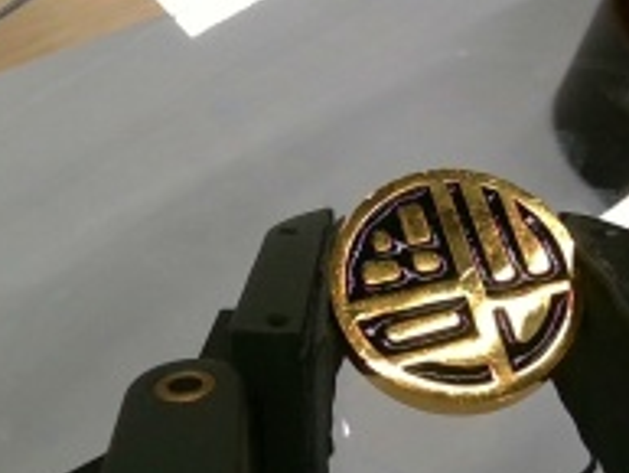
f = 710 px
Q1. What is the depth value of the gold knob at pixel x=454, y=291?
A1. From where the picture was taken, the gold knob at pixel x=454, y=291 is about 8.5 centimeters away.

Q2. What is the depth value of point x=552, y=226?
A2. From where the picture was taken, point x=552, y=226 is about 8.9 centimeters away.

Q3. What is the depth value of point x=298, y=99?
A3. From where the picture was taken, point x=298, y=99 is about 28.6 centimeters away.

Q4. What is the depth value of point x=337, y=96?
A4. From where the picture was taken, point x=337, y=96 is about 28.7 centimeters away.

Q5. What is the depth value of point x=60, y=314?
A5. From where the picture was taken, point x=60, y=314 is about 24.1 centimeters away.

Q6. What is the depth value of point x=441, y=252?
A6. From where the picture was taken, point x=441, y=252 is about 8.8 centimeters away.

